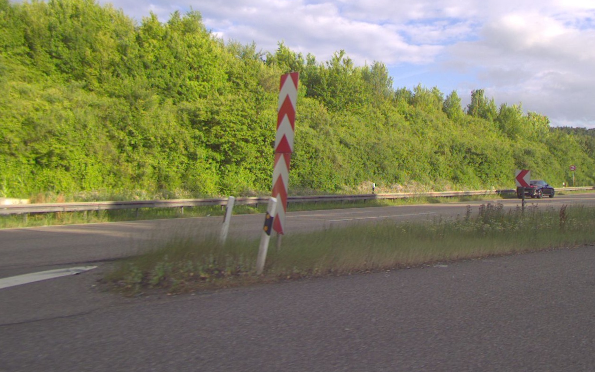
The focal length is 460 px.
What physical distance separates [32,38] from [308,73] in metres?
24.8

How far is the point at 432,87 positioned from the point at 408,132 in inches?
1096

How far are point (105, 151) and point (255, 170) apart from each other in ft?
28.7

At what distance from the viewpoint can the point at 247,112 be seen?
29446 mm

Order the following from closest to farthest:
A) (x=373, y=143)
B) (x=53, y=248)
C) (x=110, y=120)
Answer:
(x=53, y=248) < (x=110, y=120) < (x=373, y=143)

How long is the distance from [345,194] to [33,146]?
53.4ft

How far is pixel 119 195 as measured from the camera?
2215 cm

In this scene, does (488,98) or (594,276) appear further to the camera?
(488,98)

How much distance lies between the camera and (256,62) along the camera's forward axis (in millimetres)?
42960

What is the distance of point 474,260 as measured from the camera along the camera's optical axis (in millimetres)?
7034

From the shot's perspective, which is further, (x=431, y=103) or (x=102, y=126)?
(x=431, y=103)

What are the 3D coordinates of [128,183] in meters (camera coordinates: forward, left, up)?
(25.30, 8.85, 0.16)

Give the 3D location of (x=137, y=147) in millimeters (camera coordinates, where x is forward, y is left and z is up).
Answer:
(26212, 8740, 2038)

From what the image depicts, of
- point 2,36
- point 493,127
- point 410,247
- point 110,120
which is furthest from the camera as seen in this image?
point 493,127

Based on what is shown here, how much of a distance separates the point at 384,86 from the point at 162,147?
33.5m

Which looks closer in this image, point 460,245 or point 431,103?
point 460,245

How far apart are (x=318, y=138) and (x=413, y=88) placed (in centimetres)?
3133

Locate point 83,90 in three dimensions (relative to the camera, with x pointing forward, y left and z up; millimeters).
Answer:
(30383, 13451, 5841)

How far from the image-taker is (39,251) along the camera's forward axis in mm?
8684

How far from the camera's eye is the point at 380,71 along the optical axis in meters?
55.1

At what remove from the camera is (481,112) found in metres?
75.8

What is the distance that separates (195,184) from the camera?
2628 centimetres

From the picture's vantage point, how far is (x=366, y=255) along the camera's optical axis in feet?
22.5
